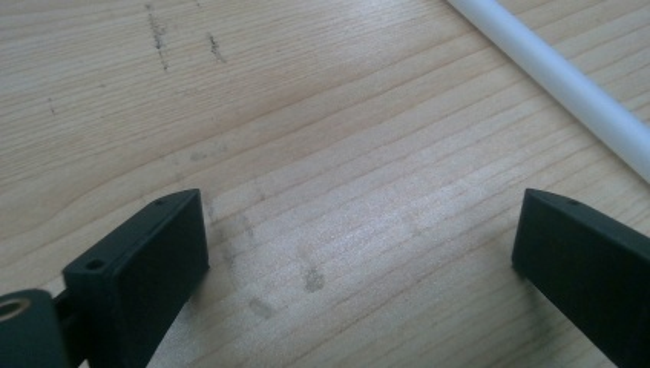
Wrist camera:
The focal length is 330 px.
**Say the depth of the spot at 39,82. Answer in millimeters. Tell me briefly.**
130 mm.

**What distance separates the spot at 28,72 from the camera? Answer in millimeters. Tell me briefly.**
132 mm.

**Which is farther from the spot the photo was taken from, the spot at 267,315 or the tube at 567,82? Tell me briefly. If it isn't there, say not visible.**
The tube at 567,82 is the farther one.

